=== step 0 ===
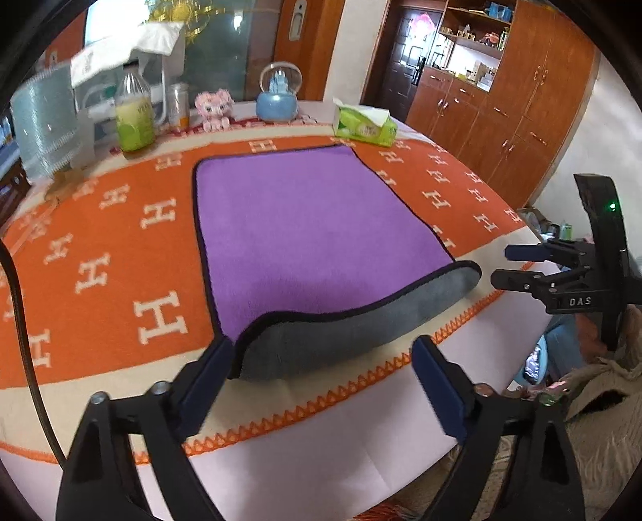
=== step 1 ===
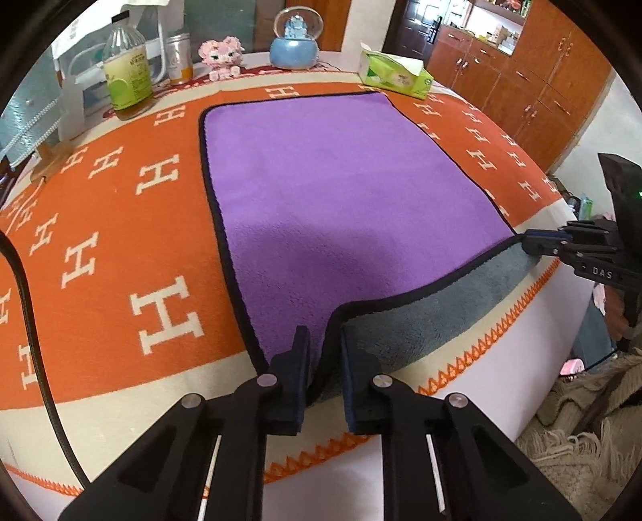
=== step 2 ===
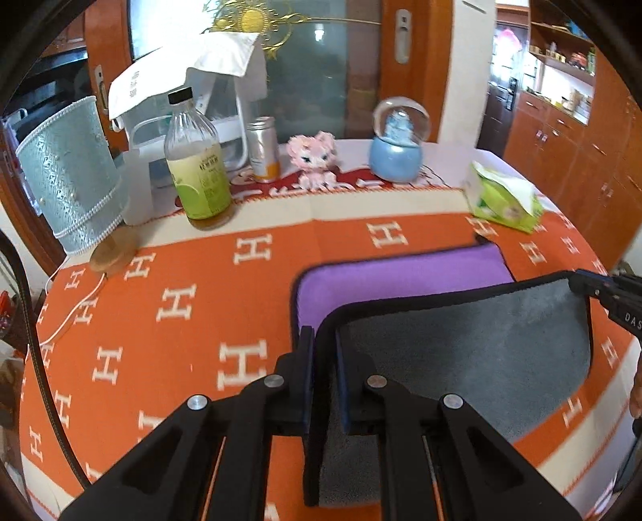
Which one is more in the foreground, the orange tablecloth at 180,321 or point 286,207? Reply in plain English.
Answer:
That's the orange tablecloth at 180,321.
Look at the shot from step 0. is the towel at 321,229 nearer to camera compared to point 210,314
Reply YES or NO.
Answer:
NO.
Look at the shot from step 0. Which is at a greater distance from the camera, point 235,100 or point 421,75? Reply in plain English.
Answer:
Looks like point 421,75.
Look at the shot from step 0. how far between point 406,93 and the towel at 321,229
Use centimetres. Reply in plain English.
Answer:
Estimated: 315.6cm.
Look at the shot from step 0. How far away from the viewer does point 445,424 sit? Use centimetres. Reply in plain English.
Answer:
It's roughly 6.9cm from the lens.
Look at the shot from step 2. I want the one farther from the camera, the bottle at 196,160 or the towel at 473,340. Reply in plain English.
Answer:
The bottle, I'd say.
